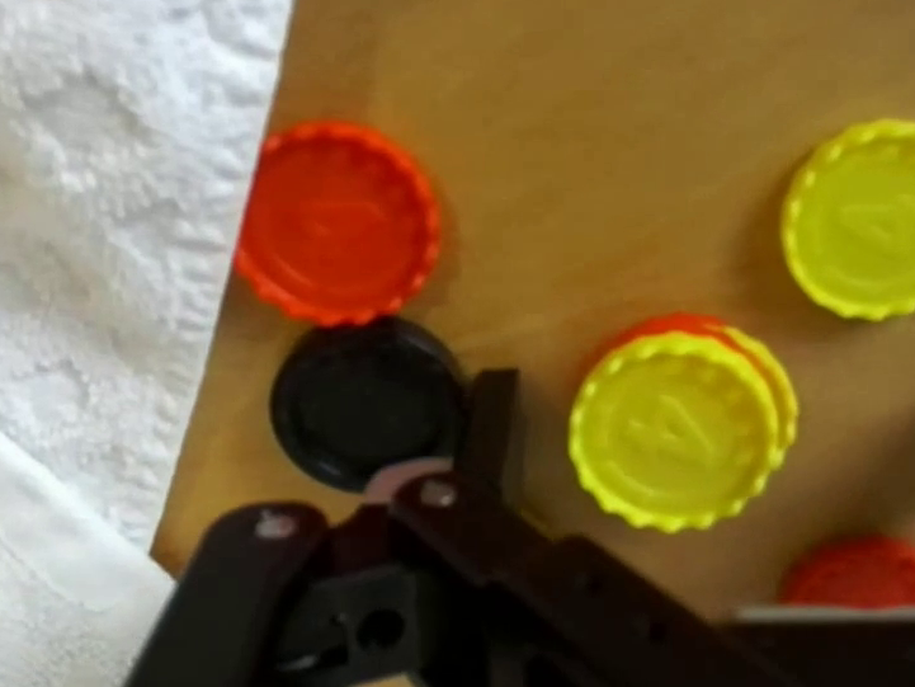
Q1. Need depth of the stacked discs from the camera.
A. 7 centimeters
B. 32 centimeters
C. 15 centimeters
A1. C

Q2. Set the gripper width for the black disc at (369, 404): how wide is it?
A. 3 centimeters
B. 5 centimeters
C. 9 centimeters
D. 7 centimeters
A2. A

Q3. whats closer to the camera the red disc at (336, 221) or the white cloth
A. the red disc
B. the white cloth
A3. B

